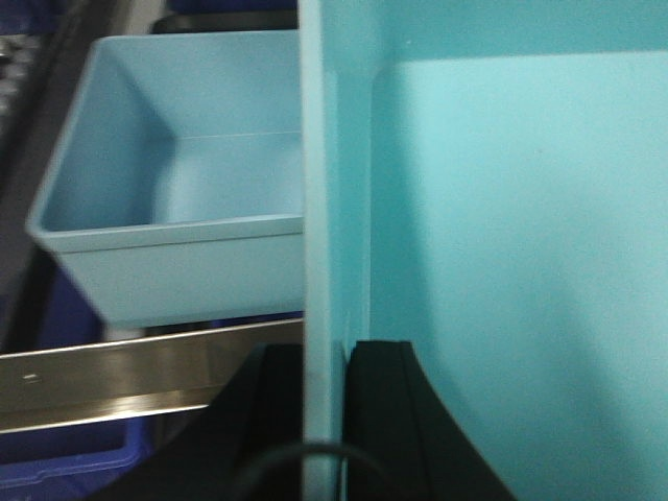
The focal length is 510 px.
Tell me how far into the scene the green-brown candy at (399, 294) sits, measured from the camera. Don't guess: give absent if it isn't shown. absent
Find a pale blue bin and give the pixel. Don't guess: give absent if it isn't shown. (502, 261)
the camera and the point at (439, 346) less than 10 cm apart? no
